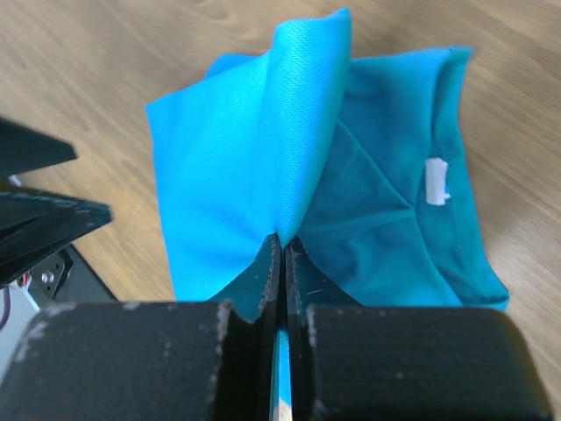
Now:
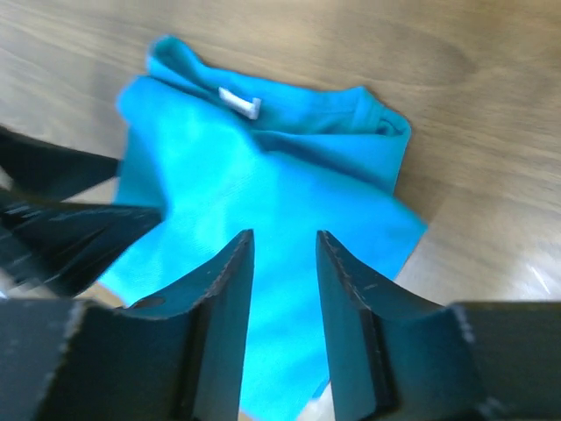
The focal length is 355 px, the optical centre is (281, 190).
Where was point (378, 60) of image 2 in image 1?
out of view
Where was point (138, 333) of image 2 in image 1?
on the gripper
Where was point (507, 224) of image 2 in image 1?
out of view
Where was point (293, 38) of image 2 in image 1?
out of view
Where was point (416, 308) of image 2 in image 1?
on the gripper
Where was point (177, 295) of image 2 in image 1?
on the gripper
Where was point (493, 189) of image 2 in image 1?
out of view
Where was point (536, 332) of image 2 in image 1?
on the gripper
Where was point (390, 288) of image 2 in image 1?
on the gripper
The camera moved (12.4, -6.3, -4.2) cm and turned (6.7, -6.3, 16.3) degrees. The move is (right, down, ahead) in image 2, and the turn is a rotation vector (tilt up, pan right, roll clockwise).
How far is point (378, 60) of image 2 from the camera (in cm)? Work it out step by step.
Same point in image 1: out of view, so can't triangulate
Depth by eye ~ 21.0 cm
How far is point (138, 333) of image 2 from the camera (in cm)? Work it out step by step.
Same point in image 1: it moves with the camera, so can't triangulate
Depth by eye ~ 4.6 cm
